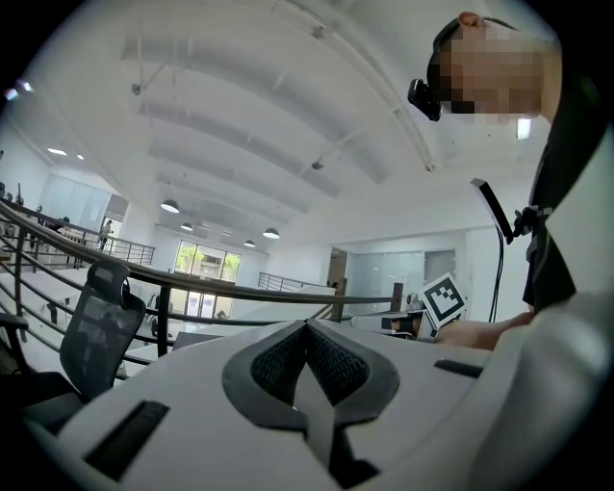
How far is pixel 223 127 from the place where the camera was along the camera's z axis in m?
2.49

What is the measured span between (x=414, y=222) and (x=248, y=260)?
7.01 metres

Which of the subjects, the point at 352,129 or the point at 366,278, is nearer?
the point at 352,129

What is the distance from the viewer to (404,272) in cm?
417.6

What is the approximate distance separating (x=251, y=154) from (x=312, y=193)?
2223 millimetres

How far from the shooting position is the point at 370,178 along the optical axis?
3.12 meters

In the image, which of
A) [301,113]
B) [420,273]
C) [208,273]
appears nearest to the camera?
[301,113]

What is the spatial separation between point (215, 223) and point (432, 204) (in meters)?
8.00

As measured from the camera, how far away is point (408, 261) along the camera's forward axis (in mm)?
4175

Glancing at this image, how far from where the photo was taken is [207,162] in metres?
3.58

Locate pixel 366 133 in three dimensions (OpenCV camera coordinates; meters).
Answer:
(1.107, -2.108, 2.230)

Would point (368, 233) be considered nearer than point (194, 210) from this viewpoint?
Yes

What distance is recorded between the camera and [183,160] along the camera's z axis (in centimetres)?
324.3

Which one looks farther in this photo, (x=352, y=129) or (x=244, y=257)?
(x=244, y=257)

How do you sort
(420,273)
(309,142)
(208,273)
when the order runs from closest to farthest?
(309,142) → (420,273) → (208,273)

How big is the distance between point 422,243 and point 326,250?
3.00m

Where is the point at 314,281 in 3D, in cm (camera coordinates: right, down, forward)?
(24.4, 122.2, 481.0)

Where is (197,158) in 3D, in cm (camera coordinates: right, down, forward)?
(-325.3, -262.1, 336.8)

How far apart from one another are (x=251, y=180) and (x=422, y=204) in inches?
187.53

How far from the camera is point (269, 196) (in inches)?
188.82

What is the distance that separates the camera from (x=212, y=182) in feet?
14.26

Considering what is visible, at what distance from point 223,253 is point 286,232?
3.46m

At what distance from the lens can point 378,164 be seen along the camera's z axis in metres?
2.89
